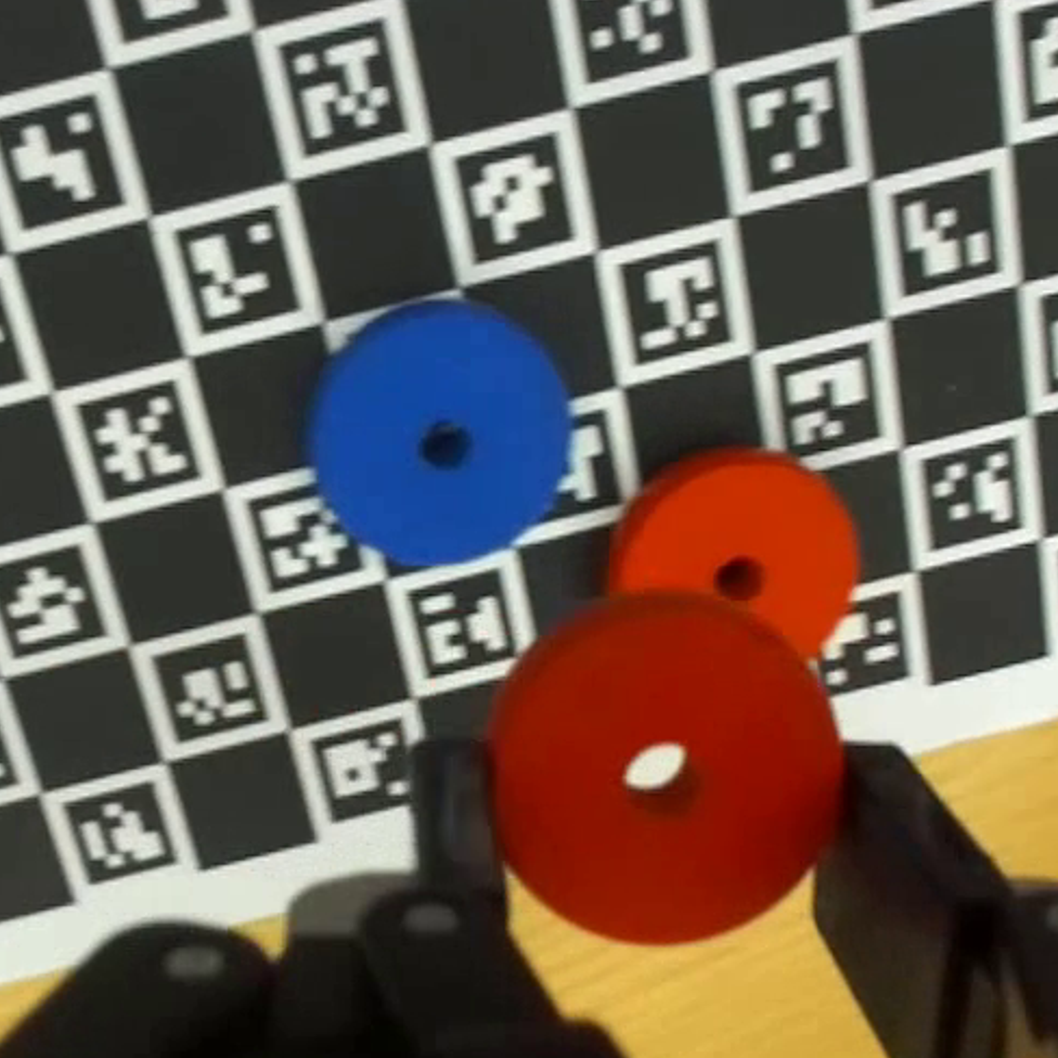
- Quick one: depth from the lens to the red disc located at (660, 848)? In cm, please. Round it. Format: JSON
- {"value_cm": 16}
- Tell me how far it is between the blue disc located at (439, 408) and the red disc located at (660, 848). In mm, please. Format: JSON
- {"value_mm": 84}
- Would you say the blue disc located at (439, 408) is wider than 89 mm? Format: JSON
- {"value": false}
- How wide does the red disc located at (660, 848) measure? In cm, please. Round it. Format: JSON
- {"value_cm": 3}
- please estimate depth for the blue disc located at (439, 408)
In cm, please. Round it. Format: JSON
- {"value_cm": 22}
